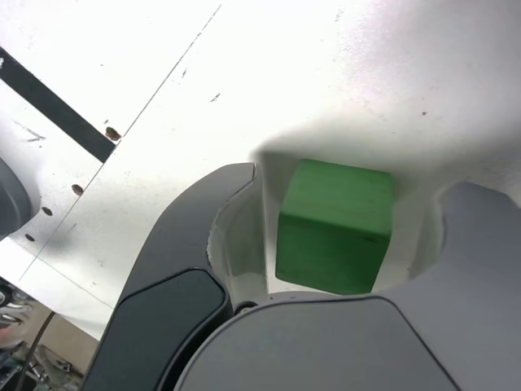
The true width of the green cube at pixel x=335, y=228 is 3.8cm.
